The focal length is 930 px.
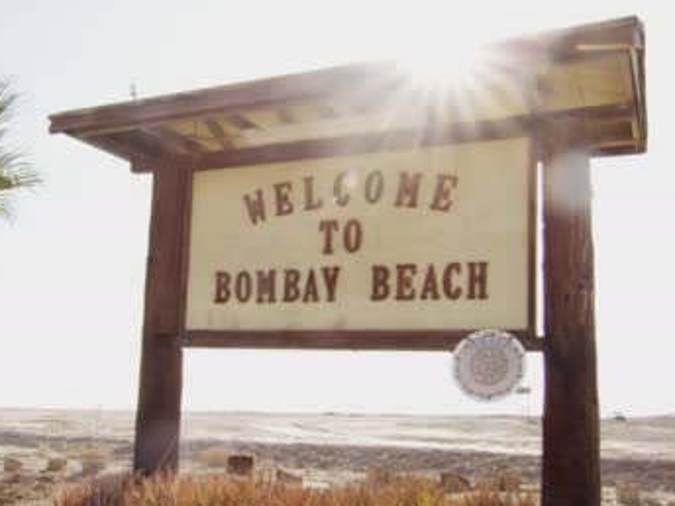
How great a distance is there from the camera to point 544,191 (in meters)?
7.07

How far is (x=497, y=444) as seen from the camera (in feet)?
103

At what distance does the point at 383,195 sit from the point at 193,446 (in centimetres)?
1987

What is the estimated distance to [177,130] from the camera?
849 cm

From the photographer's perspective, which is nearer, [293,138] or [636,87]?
[636,87]

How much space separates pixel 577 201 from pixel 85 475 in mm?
7524

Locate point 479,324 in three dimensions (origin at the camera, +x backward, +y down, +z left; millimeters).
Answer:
(-7207, 547, -1076)

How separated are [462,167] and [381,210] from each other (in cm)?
74

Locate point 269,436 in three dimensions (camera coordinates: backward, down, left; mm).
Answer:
(-33864, 6714, 2473)

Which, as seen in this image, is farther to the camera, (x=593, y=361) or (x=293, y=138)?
(x=293, y=138)

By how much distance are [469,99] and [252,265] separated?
234 cm

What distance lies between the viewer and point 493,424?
170 feet

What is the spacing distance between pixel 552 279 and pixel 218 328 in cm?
299

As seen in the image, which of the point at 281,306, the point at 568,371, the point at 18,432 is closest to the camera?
the point at 568,371

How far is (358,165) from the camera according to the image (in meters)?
7.94

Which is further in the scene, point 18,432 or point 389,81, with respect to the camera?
point 18,432

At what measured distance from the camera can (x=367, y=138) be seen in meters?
7.95

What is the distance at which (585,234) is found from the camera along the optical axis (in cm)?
679

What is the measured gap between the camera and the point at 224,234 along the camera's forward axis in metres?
8.38

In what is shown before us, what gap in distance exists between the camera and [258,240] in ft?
27.1

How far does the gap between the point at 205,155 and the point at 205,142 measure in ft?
0.67

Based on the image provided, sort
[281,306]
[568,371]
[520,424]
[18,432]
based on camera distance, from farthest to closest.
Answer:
[520,424] > [18,432] > [281,306] > [568,371]

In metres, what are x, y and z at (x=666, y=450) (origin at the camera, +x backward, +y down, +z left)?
(-27.82, 5.73, -9.49)
